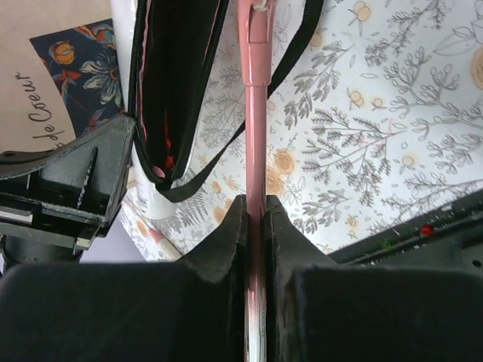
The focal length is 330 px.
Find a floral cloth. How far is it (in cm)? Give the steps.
Position in the image: (77, 55)
Edge pixels: (57, 86), (116, 58)
Span in the image = sqrt((116 - 57)**2 + (86 - 58)**2) = 65 px
True span ~ 8.0 cm
Depth = focal length * true span / span in the image = 330 * 8.0 / 65 = 40.6 cm
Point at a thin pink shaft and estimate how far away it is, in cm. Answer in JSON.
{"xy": [255, 94], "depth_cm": 10.1}
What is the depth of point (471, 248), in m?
0.263
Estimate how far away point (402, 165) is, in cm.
28.1
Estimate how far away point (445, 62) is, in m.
0.229
